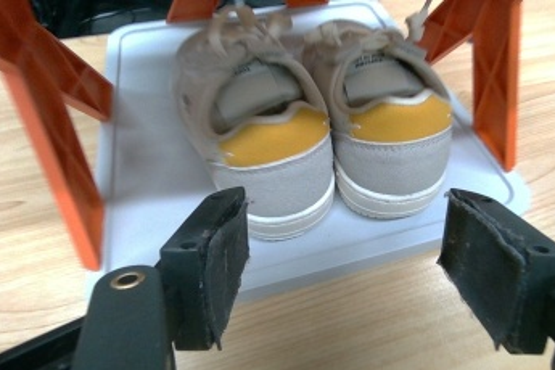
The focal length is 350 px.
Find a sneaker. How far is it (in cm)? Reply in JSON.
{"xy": [246, 92], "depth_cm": 15.9}
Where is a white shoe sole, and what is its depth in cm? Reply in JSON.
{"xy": [377, 205], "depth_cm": 17.7}
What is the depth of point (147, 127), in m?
0.23
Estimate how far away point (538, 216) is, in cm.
20.8
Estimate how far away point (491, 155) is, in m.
0.22
